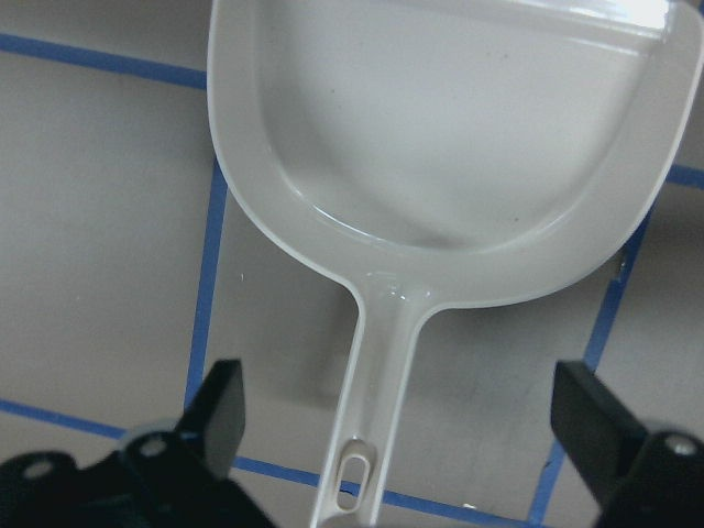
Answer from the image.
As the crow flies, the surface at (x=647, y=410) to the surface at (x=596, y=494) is 8.7 in.
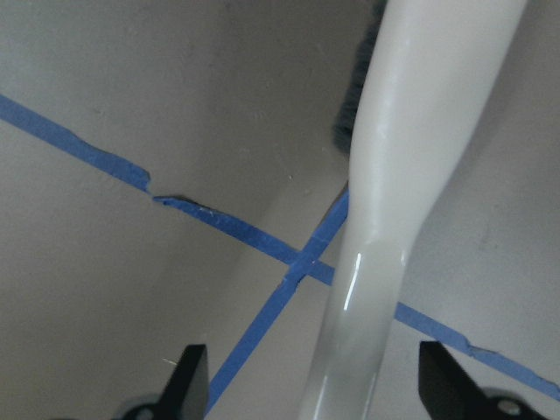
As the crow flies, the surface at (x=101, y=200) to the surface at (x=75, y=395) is 4.9 in.
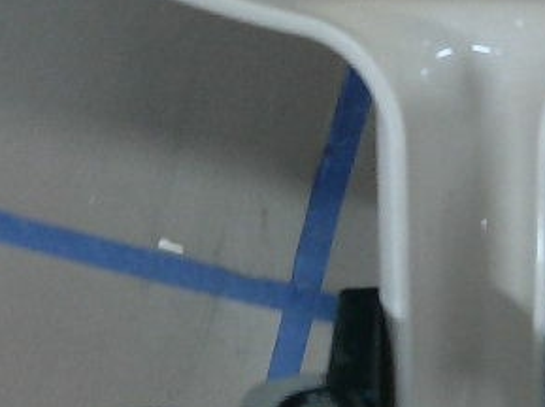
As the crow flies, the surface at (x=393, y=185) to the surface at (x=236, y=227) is 5.8 in.
